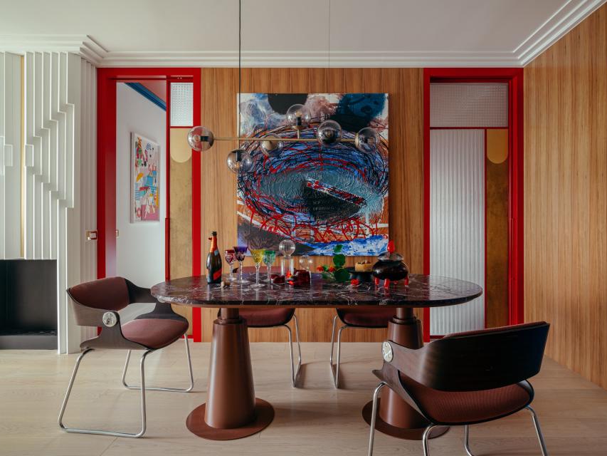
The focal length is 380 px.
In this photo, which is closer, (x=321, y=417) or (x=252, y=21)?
(x=321, y=417)

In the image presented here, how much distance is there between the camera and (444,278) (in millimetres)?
2480

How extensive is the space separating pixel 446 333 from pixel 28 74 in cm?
467

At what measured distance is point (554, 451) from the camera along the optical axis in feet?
6.27

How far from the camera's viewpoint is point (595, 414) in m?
2.26

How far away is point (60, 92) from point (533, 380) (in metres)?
4.61

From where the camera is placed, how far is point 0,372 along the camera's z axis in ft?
10.0

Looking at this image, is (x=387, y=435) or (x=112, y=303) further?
(x=112, y=303)

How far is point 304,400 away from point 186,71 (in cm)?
316

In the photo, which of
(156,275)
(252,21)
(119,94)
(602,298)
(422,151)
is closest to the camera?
(602,298)

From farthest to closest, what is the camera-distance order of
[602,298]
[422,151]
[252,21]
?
[422,151], [252,21], [602,298]

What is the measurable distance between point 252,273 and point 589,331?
2.50 m

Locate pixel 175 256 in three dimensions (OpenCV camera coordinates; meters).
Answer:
(-1.30, 0.29, 3.94)

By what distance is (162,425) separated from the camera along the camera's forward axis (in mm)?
2250

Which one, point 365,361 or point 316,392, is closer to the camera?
point 316,392

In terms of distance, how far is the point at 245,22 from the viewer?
310 cm

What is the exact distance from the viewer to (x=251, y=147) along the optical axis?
3652 mm

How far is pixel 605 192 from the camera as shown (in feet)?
8.33

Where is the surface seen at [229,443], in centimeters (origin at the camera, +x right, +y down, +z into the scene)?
(-39, 115, 205)

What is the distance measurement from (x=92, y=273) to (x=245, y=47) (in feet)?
8.43

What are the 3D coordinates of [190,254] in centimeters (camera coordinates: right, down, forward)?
(-115, 27, 395)

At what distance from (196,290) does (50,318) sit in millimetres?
2456

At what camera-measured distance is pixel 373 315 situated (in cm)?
275
